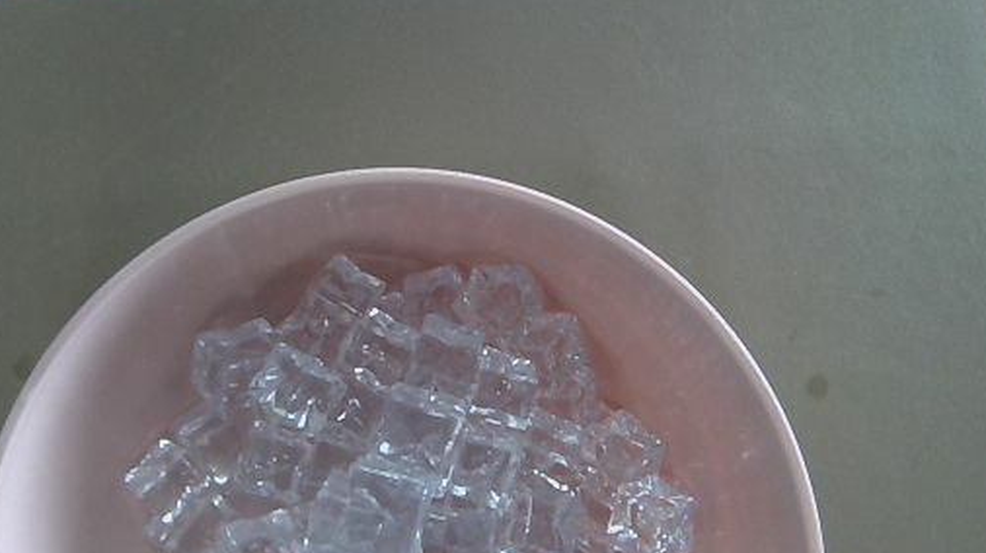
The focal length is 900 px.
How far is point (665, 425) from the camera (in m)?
0.268
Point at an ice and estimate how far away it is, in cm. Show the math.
Pixel: (295, 390)
Edges: (261, 369), (333, 411)
Span in pixels = √((333 − 261)² + (411 − 369)²) = 83 px
Real span ≈ 2.5 cm
Depth = focal length × real span ÷ span in pixels = 900 × 2.5 ÷ 83 = 27.1 cm
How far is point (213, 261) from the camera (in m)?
0.237
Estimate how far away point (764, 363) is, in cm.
31.5
